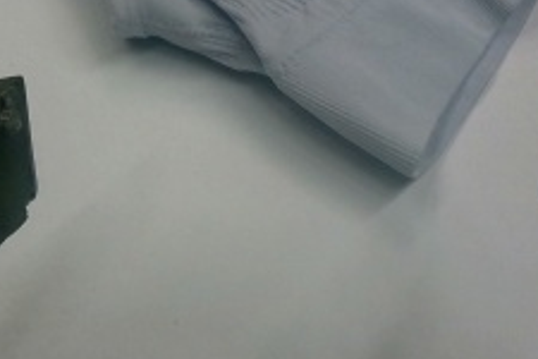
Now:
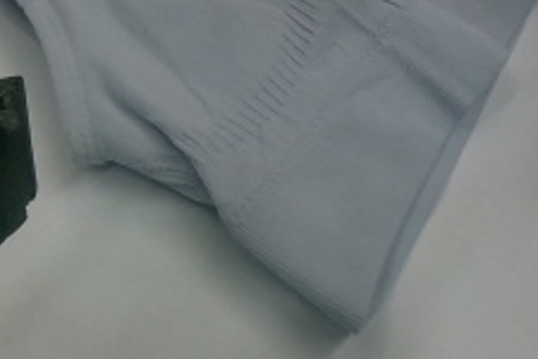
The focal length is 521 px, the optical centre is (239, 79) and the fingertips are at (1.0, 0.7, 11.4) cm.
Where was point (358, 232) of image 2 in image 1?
[408, 95]
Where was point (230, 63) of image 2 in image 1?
out of view
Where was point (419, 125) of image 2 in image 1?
[464, 22]
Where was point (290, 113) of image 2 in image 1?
out of view
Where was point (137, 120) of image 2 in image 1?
out of view
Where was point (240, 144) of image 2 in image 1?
[285, 13]
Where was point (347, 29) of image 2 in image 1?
out of view
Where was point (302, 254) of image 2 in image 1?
[353, 101]
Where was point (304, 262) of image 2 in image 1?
[355, 106]
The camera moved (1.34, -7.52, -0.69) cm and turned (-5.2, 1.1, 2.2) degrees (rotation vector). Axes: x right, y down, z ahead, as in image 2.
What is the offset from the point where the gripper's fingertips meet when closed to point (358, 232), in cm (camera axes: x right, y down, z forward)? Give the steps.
In image 1: (408, 95)
Lens distortion: small
Without the rotation = (408, 95) rotated by (5.2, -1.1, -2.2) degrees = (397, 41)
Disparity in y = 41 - 232 = -191 px
Pixels from centre = 41 - 79 = -38 px
Depth = (focal length * move down - pixels from centre * move ahead) / disparity = (521 * (-7.52) - (-38) * (-0.69)) / (-191) = (-3917.92 - 26.22) / (-191) = -3944.14 / (-191) = 20.6 cm
Right of the camera = (x - centre x) * depth / focal length = (358 - 239) * 20.6 / 521 = 4.7 cm
Down from the camera = (y - centre y) * depth / focal length = (232 - 79) * 20.6 / 521 = 6.0 cm
From the fingertips = (right, down, depth) - fingertips = (4.7, 6.0, 20.6) - (1.0, 0.7, 11.4) = (3.7, 5.3, 9.2) cm
Between the fingers? no
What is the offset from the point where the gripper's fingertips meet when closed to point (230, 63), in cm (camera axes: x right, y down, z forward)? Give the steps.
In image 1: out of view, so can't triangulate
Depth by eye ~ 24.9 cm
Right of the camera = (x - centre x) * depth / focal length = (230 - 239) * 24.9 / 521 = -0.4 cm
Down from the camera = (y - centre y) * depth / focal length = (63 - 79) * 24.9 / 521 = -0.8 cm
From the fingertips = (right, down, depth) - fingertips = (-0.4, -0.8, 24.9) - (1.0, 0.7, 11.4) = (-1.4, -1.5, 13.5) cm
Between the fingers? no
